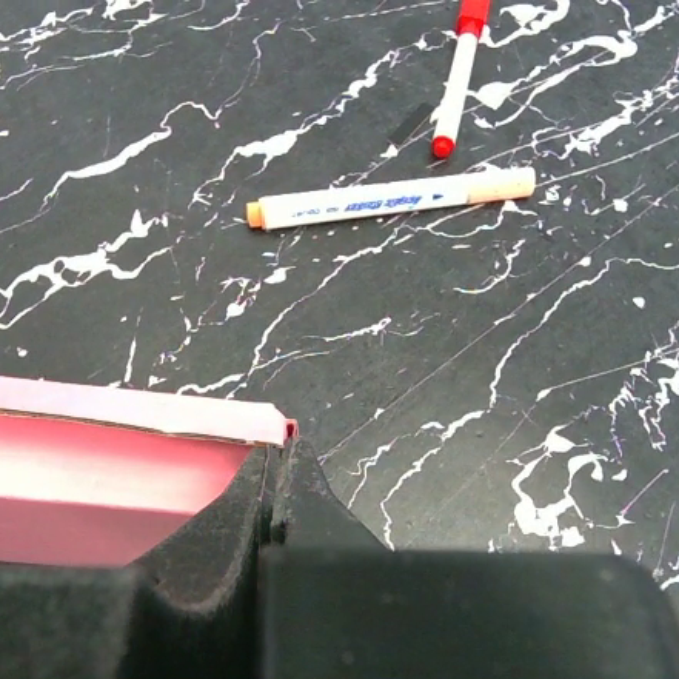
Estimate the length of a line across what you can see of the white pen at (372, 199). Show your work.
Real span ≈ 12.2 cm
Edges: (246, 215), (535, 179)
Apparent span = √((535 - 246)² + (215 - 179)²) = 291 px
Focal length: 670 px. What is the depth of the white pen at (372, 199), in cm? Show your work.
Distance = focal length × real span / apparent span = 670 × 12.2 / 291 = 28.1 cm
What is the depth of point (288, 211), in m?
0.271
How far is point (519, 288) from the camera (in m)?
0.269
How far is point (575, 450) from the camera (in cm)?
24.1
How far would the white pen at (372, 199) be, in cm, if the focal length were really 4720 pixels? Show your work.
Distance = focal length × real span / apparent span = 4720 × 12.2 / 291 = 197.9 cm
